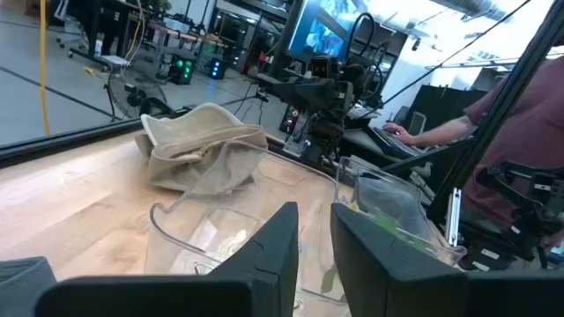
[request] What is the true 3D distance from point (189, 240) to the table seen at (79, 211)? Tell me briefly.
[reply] Somewhere around 0.127 metres.
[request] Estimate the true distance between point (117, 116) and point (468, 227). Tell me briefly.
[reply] Close to 3.022 metres.
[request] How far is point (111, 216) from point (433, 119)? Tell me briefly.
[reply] Around 5.553 metres, point to point.
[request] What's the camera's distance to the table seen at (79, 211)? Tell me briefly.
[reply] Depth: 0.322 metres.
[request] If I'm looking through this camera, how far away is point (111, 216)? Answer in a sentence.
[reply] That's 0.336 metres.
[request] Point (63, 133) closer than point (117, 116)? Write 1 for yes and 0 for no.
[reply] 1
